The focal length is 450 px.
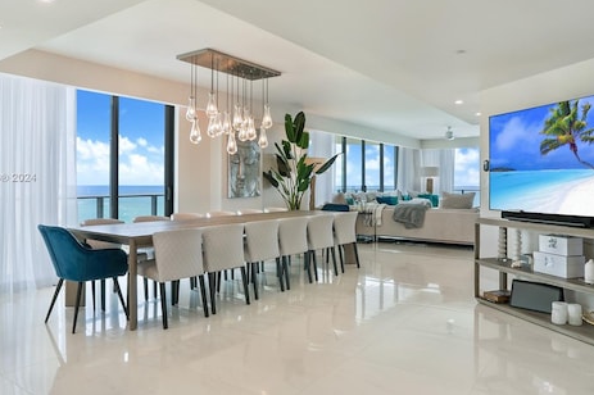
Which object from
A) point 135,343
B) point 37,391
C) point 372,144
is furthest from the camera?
point 372,144

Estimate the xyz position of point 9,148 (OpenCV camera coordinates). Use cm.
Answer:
(-319, -55, 485)

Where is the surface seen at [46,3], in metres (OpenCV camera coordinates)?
(-1.57, -1.22, 2.71)

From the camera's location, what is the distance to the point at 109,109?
19.9ft

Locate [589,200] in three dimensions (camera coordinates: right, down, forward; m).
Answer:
(2.26, 0.02, 3.56)

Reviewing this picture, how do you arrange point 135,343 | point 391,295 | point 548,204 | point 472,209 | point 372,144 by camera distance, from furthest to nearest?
point 372,144 → point 472,209 → point 391,295 → point 548,204 → point 135,343

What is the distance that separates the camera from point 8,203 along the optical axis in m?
4.87

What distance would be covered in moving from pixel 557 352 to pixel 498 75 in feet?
8.63

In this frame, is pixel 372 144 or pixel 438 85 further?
pixel 372 144

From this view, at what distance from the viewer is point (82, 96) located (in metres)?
8.70

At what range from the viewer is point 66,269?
3618mm

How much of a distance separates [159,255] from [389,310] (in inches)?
82.2

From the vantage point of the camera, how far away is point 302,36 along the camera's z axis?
133 inches

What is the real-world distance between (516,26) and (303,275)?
367cm

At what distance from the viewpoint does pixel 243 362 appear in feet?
9.63

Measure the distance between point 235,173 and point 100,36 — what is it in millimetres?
3661

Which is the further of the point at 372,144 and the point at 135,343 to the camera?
the point at 372,144

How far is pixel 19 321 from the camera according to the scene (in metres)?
3.77

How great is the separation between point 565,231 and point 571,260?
0.98 ft

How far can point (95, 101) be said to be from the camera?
31.4 ft

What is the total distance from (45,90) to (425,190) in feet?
38.5

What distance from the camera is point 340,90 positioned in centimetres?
705

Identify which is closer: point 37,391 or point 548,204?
point 37,391
